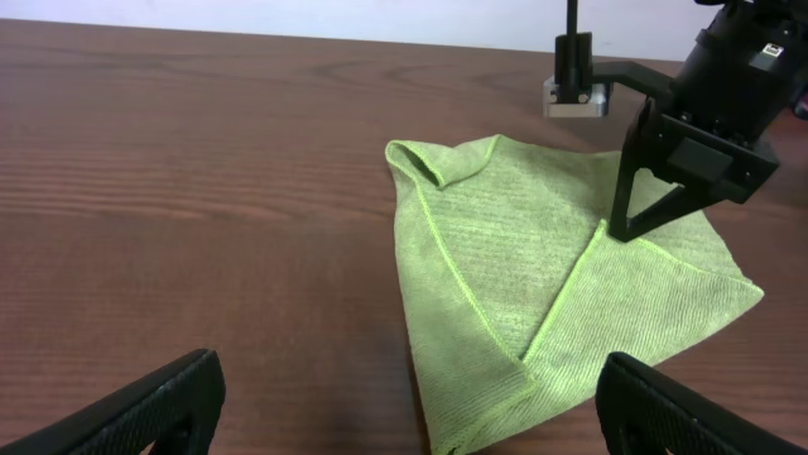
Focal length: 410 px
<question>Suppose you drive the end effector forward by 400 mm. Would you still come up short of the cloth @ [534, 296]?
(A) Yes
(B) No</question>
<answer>(B)</answer>
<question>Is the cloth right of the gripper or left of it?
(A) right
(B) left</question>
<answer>(A)</answer>
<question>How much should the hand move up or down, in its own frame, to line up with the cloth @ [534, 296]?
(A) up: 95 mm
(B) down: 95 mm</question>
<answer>(B)</answer>
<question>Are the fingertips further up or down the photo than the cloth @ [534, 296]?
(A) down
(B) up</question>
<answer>(A)</answer>
